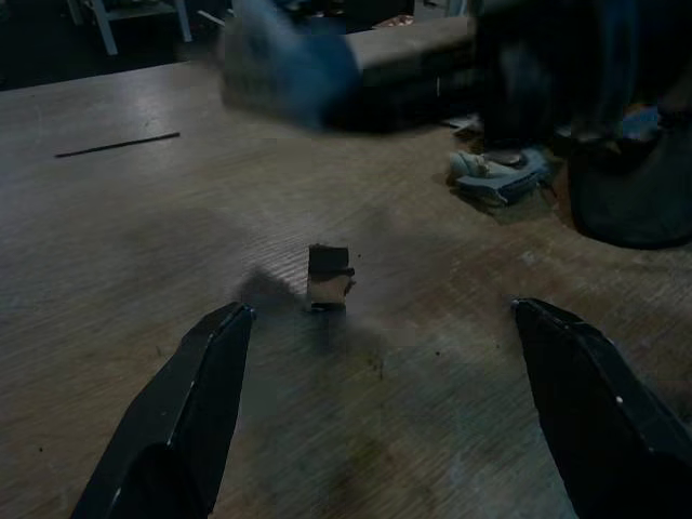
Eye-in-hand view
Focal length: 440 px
> Depth reading at pixel (600, 222)? I need it in mm.
The camera is 276 millimeters from pixel (600, 222).
> Depth reading at pixel (416, 97)? I need it in mm.
The camera is 170 millimeters from pixel (416, 97).
> Depth reading at pixel (547, 420)? I need it in mm.
The camera is 90 millimeters from pixel (547, 420).
> Depth reading at pixel (394, 398)? I need it in mm.
The camera is 184 millimeters from pixel (394, 398).
> Depth reading at pixel (674, 184)? I need it in mm.
The camera is 289 millimeters from pixel (674, 184).
> Depth reading at pixel (71, 258)? I need it in mm.
The camera is 246 millimeters from pixel (71, 258).
> Tell me the distance from the viewpoint to pixel (421, 284). I need it in mm.
Roughly 235 millimeters from the viewpoint.
> Pixel (674, 184) is how far from pixel (547, 420)? I need it in mm.
273 millimeters
